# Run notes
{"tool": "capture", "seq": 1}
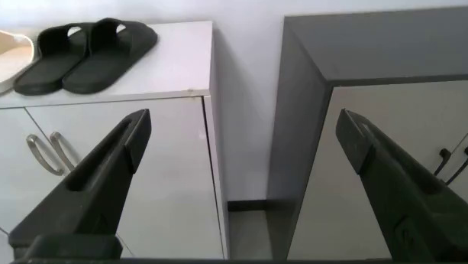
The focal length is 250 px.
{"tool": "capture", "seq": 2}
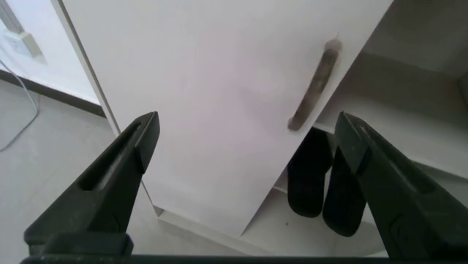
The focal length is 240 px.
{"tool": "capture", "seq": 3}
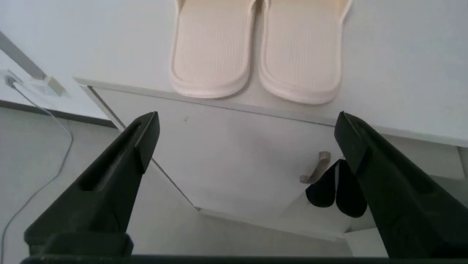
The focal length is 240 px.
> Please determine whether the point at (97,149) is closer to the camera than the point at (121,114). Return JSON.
{"value": false}
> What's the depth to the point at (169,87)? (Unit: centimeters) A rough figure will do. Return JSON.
{"value_cm": 24}
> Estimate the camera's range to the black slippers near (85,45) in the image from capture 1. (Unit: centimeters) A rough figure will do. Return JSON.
{"value_cm": 38}
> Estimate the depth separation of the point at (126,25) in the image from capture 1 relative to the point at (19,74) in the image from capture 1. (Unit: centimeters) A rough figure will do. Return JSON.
{"value_cm": 8}
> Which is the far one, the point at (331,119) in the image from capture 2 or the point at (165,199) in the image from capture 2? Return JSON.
{"value": "point at (165,199) in the image from capture 2"}
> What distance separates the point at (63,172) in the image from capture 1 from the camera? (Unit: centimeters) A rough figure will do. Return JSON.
{"value_cm": 40}
